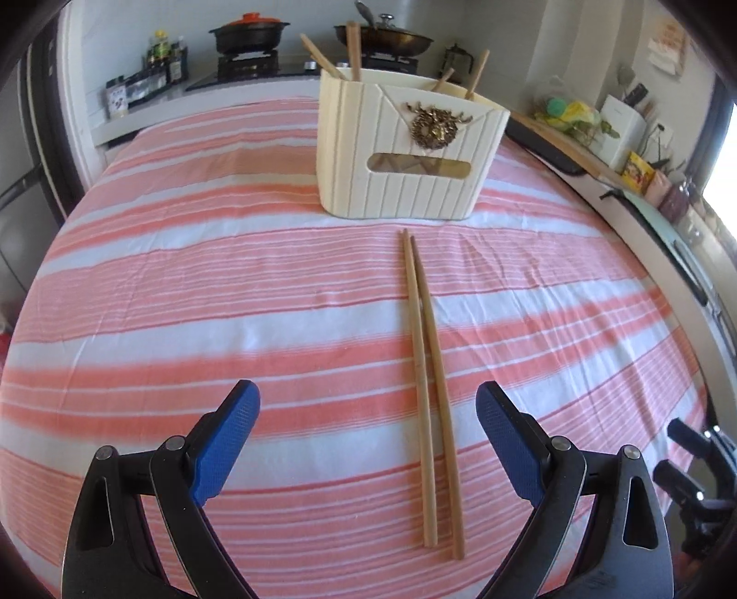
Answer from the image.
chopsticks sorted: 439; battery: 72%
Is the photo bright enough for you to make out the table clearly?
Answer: Yes, it's well lit.
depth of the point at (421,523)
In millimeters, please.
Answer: 112
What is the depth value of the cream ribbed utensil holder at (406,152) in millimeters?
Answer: 203
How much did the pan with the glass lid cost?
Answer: Can't tell from a photo.
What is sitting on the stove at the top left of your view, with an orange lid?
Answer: A dark cooking pot.
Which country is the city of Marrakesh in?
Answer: Morocco.
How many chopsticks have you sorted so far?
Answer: I have sorted 439 chopsticks so far.
